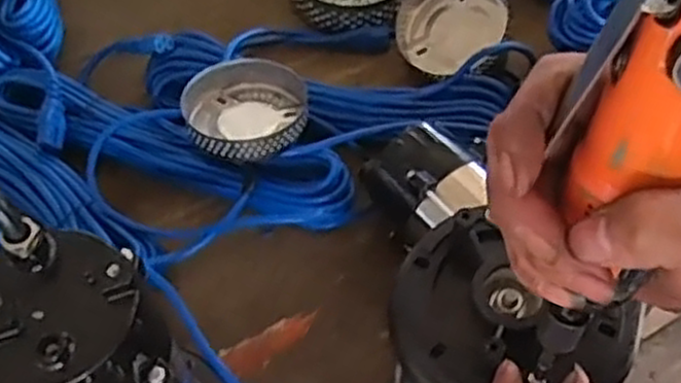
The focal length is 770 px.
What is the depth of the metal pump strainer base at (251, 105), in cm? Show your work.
Endpoints: (180, 110), (308, 111)
Actual size ≈ 11.3 cm
Size in the image = sqrt((308 - 180)^2 + (111 - 110)^2) = 128 px
Depth = focal length * actual size / size in the image = 770 * 11.3 / 128 = 68.0 cm
